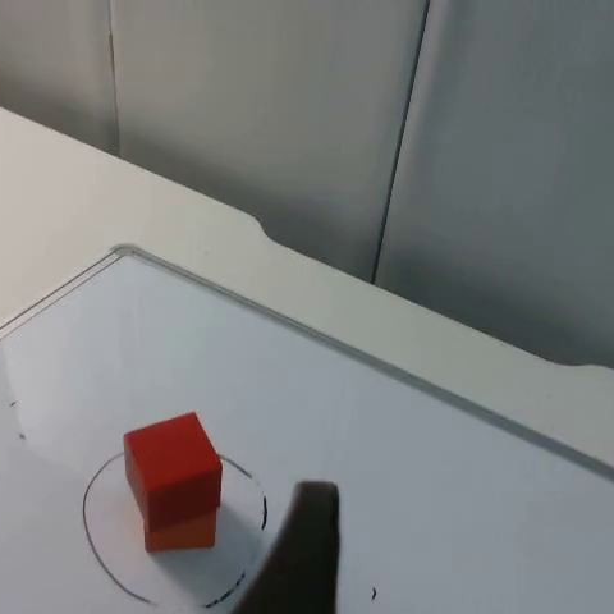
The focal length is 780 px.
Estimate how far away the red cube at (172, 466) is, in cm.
51.5
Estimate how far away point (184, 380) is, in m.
0.683
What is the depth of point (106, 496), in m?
0.581
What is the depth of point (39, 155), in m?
0.958
